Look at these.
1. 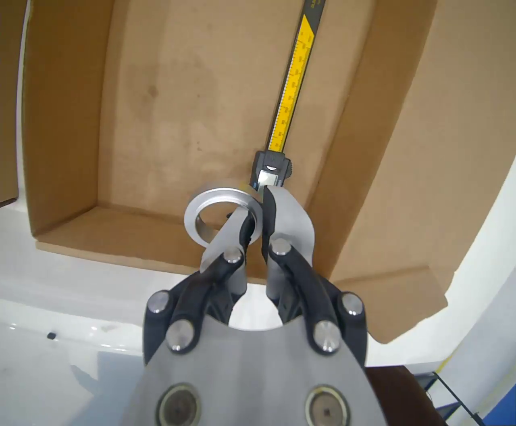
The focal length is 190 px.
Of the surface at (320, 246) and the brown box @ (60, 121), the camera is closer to the brown box @ (60, 121).
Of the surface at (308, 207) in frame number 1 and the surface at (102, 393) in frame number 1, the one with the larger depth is the surface at (102, 393) in frame number 1.
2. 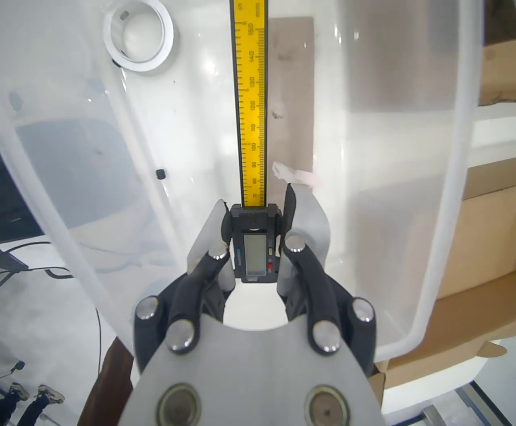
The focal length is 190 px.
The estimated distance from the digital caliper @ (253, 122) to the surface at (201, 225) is 125 mm.
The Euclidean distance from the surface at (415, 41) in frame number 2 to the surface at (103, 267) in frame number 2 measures 199 mm.
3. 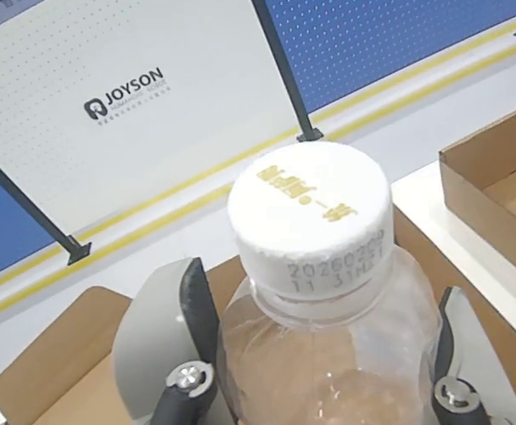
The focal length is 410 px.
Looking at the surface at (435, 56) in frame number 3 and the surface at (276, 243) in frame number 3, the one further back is the surface at (435, 56) in frame number 3.
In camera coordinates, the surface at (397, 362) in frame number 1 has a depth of 330 mm.
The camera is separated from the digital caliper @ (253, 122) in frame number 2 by 95 mm.
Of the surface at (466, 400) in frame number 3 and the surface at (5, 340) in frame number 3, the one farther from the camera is the surface at (5, 340) in frame number 3.
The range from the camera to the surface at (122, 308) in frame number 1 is 214 mm.
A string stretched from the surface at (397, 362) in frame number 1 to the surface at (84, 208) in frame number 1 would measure 524 mm.
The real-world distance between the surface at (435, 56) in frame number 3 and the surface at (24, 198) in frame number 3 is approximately 2393 mm.
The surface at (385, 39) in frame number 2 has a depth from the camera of 106 mm.
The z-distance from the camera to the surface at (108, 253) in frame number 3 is 2378 mm.
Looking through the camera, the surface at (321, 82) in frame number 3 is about 2349 mm away.
